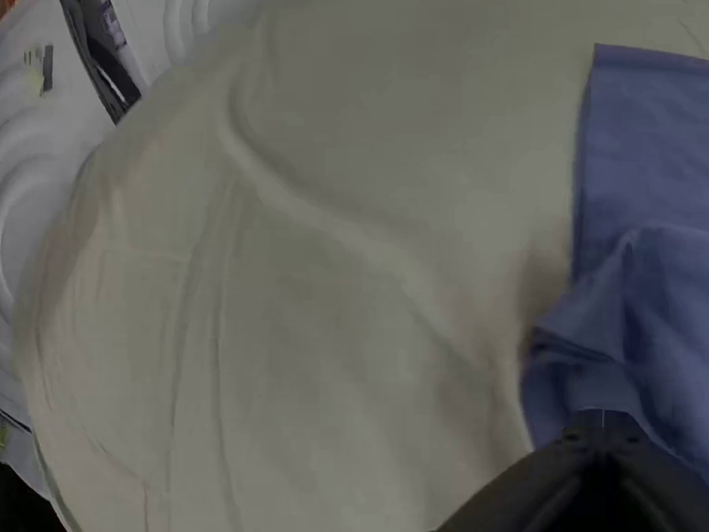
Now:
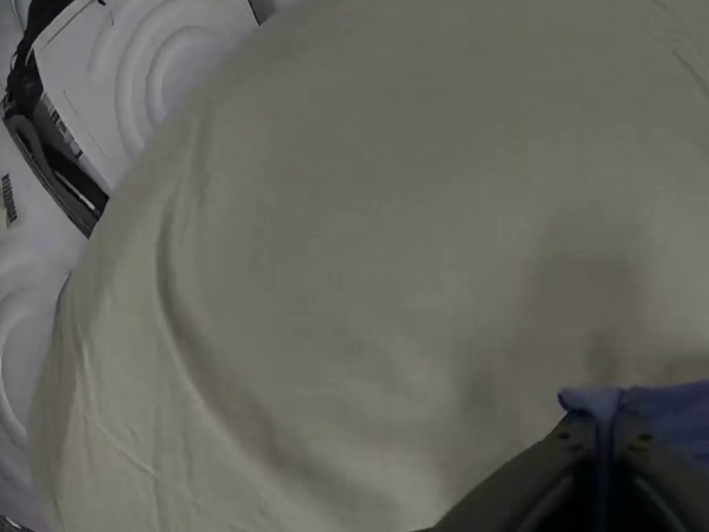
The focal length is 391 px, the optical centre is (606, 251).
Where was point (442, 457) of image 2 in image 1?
[495, 207]
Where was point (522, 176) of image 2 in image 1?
[564, 69]
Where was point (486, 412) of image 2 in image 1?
[532, 183]
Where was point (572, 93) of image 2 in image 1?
[601, 31]
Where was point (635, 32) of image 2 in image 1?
[650, 2]
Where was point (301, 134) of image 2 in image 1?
[376, 32]
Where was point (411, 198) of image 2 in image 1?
[480, 72]
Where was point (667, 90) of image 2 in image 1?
[670, 39]
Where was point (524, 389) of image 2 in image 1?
[561, 173]
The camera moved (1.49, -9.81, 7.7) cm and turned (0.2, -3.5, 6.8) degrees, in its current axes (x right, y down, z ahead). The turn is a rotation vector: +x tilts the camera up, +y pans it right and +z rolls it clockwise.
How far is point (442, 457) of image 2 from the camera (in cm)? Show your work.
Same point in image 1: (495, 207)
Lens distortion: too large to triangulate
Depth by eye ~ 13.2 cm
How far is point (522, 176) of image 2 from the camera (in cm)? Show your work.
Same point in image 1: (564, 69)
Lens distortion: too large to triangulate
Depth by eye ~ 21.5 cm
